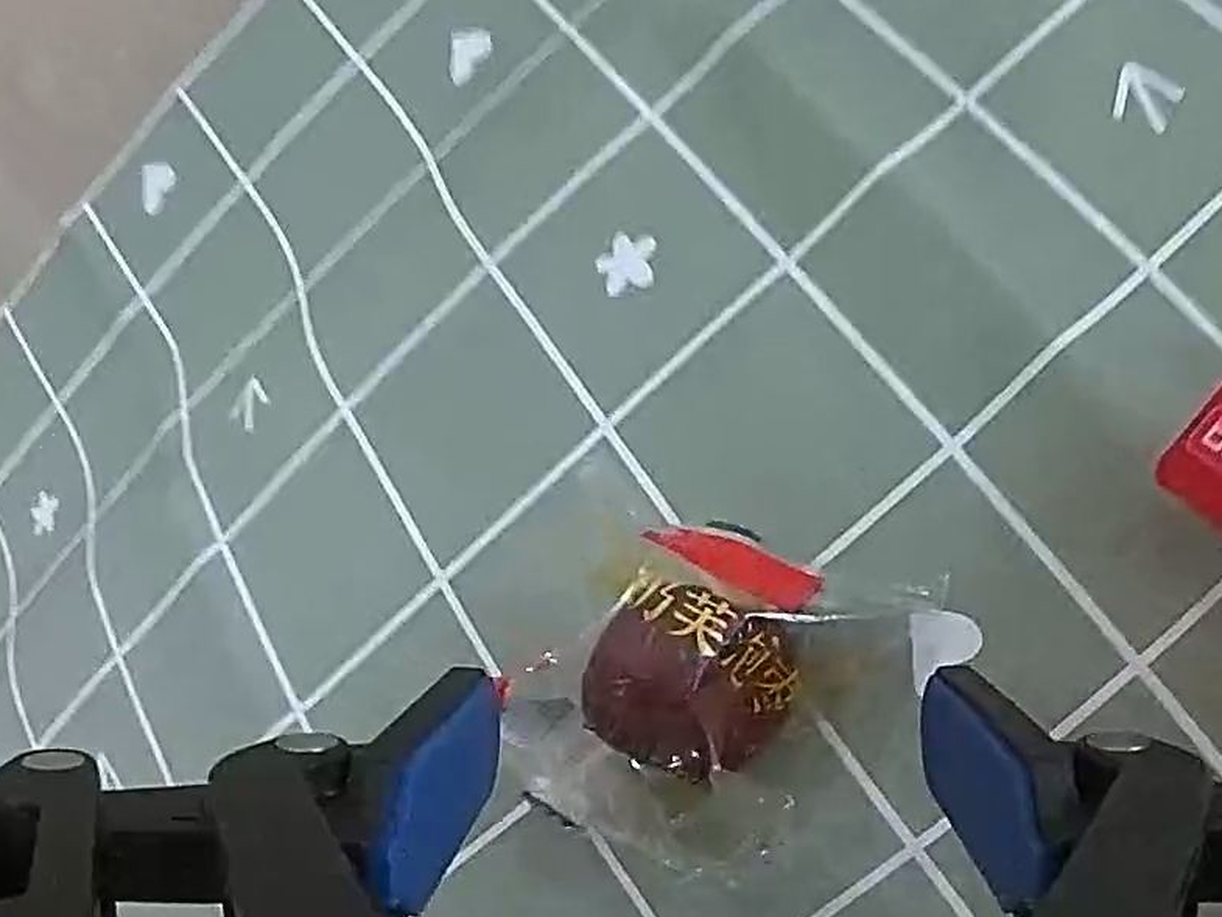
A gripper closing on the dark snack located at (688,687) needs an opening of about 3.2 centimeters.
